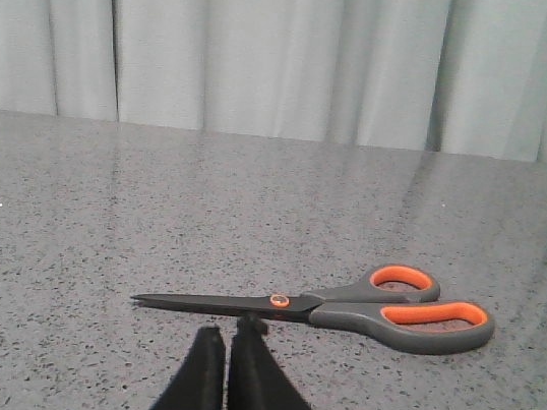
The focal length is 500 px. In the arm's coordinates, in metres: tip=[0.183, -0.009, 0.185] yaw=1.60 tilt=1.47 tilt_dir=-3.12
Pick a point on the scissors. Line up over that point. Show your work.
Scissors: pixel (330, 308)
Spot straight below the gripper: below the image
Gap right in the image ~ 0.066 m
Gap up in the image ~ 0.136 m
Image right, in the arm's axes = (cos(yaw), sin(yaw)) = (cos(1.60), sin(1.60)) = (-0.029, 1.000)
Image up, in the arm's axes = (-sin(yaw), cos(yaw)) = (-1.000, -0.029)
Move = gap right * image right + gap up * image up = 0.066 * (-0.029, 1.000) + 0.136 * (-1.000, -0.029) = (-0.138, 0.062) m
Target = tip + move = (0.183, -0.009) + (-0.138, 0.062) = (0.045, 0.053) m
Length of the move = sqrt((-0.138)**2 + 0.062**2) = 0.151 m
Lined up already (within 0.02 m)? 0.151 >= 0.02, so no
